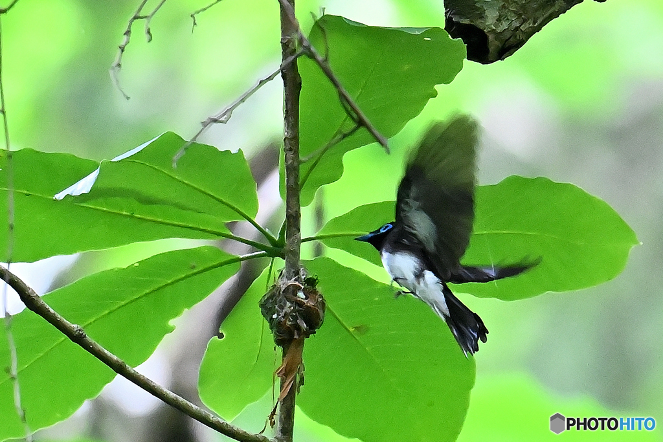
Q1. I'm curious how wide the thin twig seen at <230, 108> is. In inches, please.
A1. 0.2in

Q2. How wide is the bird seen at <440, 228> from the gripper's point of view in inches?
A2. 6.7in

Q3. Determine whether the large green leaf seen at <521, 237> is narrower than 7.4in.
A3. yes

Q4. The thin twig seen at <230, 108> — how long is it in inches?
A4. 5.6in

